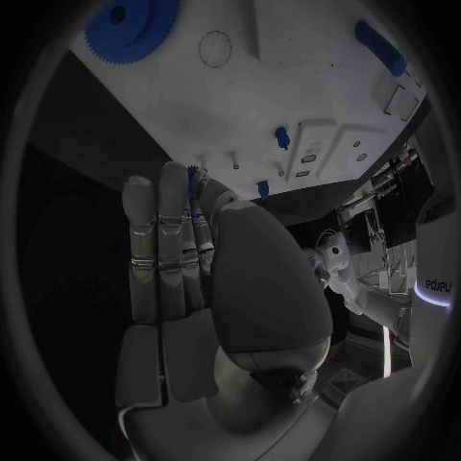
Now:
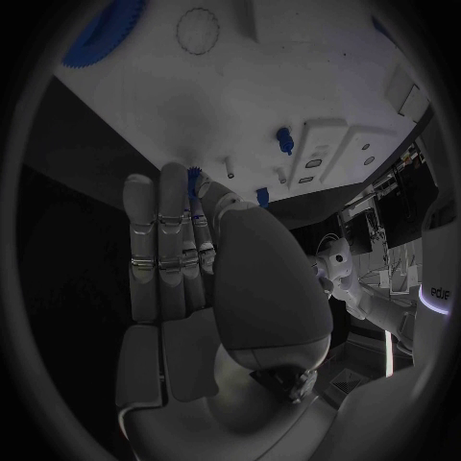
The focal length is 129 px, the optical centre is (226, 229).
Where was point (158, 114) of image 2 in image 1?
[178, 112]
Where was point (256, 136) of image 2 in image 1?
[258, 134]
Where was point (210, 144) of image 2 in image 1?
[219, 139]
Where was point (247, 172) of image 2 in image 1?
[249, 165]
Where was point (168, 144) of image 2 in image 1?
[183, 137]
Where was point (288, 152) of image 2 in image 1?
[285, 147]
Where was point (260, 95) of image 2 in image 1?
[262, 100]
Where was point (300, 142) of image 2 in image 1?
[295, 140]
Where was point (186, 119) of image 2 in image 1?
[201, 117]
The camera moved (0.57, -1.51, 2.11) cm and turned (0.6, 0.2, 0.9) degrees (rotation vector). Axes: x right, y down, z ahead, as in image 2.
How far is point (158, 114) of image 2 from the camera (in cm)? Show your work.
Same point in image 1: (178, 112)
Lens distortion: too large to triangulate
Estimated depth ~ 7.7 cm
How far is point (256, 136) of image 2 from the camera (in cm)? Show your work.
Same point in image 1: (258, 134)
Lens distortion: too large to triangulate
Estimated depth ~ 11.4 cm
